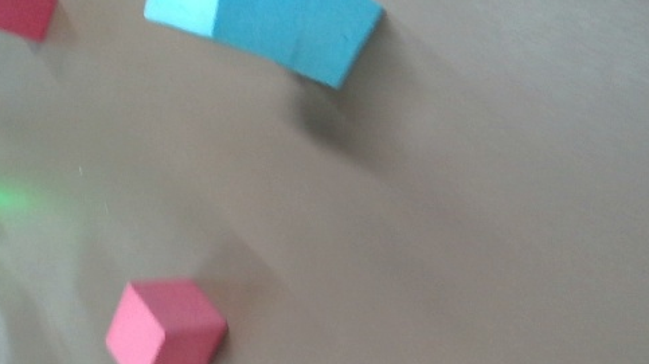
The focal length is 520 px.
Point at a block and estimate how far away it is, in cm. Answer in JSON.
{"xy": [165, 333], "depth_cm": 36.6}
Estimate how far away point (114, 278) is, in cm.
52.0
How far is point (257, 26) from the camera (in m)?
0.28
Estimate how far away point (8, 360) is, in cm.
66.3
